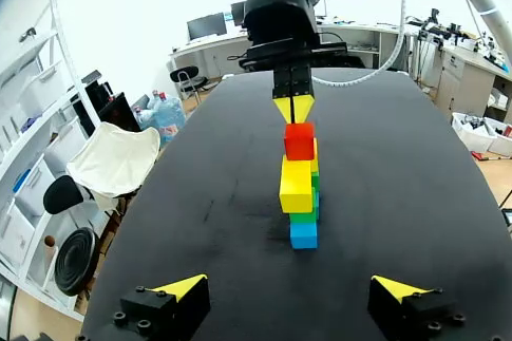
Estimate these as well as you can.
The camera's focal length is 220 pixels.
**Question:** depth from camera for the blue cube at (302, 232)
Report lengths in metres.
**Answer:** 0.251 metres

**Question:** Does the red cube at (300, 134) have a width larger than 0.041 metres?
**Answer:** No

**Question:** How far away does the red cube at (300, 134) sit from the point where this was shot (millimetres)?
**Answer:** 226 millimetres

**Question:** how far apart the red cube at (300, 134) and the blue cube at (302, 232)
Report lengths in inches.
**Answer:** 4.3 inches

